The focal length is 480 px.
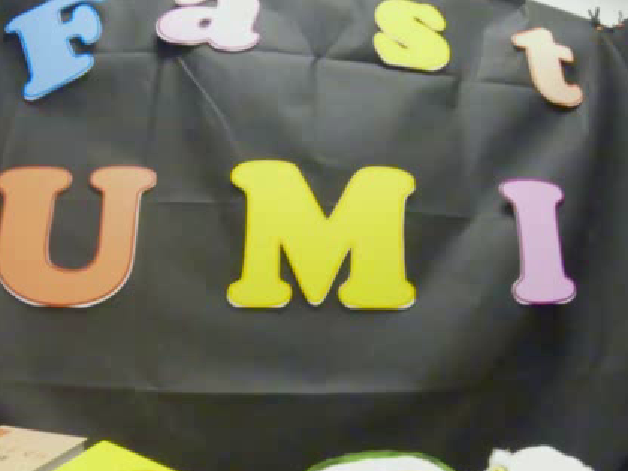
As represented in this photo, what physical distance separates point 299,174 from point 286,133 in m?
0.10

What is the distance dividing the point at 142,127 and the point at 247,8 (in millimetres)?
443

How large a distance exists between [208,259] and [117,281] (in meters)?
0.18

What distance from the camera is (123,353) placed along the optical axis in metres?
0.79

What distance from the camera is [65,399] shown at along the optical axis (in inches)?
29.07

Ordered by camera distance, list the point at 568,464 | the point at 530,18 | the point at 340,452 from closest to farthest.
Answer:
the point at 568,464
the point at 340,452
the point at 530,18

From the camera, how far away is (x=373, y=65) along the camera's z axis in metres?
1.04

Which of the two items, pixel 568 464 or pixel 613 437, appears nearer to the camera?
pixel 568 464

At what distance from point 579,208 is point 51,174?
3.727 ft

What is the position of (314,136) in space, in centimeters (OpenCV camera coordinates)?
(0.3, -23.1, 96.2)

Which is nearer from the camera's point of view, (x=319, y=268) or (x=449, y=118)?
(x=319, y=268)

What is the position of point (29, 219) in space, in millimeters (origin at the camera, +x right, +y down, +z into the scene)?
(-557, -57, 834)

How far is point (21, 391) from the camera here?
0.72 m

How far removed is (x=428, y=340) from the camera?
87.5 cm

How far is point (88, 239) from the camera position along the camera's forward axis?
84.3 cm

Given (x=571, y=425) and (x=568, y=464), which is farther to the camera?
(x=571, y=425)

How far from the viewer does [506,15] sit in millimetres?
1168

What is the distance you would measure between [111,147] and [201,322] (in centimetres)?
45.1

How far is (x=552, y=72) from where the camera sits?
3.633ft

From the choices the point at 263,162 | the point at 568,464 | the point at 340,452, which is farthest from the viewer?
the point at 263,162

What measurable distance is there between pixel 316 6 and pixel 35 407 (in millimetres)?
1183

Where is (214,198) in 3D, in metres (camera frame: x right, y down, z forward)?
(-0.187, -0.084, 0.903)

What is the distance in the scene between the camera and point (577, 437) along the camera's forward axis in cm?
84.8
